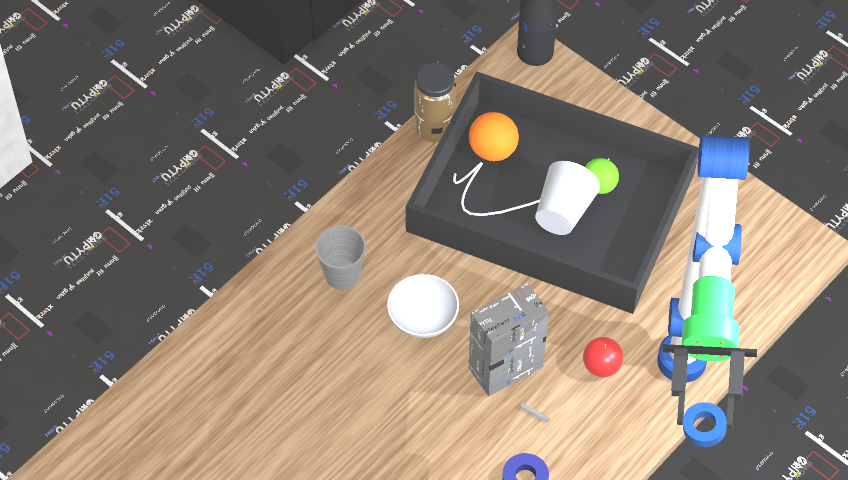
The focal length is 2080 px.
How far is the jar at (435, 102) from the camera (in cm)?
346.7
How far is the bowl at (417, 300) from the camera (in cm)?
337.2
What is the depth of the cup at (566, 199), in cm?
339.8
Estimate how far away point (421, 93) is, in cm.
344.2
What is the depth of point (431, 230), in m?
3.410
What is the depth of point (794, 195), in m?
4.588
